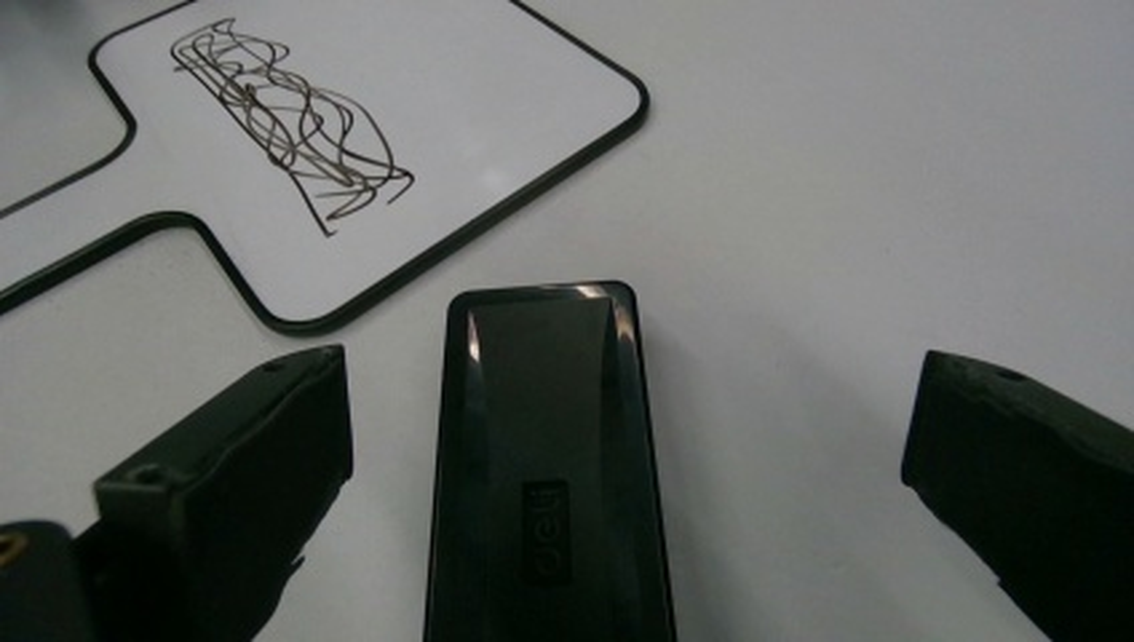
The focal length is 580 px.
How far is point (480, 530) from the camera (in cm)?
12.2
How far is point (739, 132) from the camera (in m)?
0.21
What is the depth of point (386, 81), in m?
0.23
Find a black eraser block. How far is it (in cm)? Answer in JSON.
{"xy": [549, 573], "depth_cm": 11.7}
